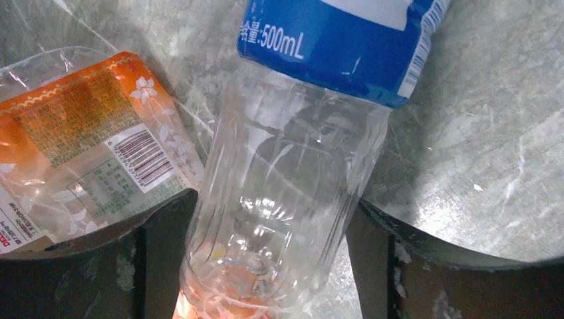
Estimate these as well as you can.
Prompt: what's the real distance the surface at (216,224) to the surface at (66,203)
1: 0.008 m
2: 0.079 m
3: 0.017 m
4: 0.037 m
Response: 2

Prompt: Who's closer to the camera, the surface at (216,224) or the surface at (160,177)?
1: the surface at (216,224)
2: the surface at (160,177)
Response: 1

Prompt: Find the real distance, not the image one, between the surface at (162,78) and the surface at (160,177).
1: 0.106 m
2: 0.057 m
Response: 2

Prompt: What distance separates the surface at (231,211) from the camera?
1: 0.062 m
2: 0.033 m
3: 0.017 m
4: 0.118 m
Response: 4

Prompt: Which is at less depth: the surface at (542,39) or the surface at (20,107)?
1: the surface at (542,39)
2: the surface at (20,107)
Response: 1

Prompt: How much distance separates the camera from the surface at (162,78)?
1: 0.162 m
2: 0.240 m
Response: 1

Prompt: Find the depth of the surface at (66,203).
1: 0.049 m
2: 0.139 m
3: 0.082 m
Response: 2

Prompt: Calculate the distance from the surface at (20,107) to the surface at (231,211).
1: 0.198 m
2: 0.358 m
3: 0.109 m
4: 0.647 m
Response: 3

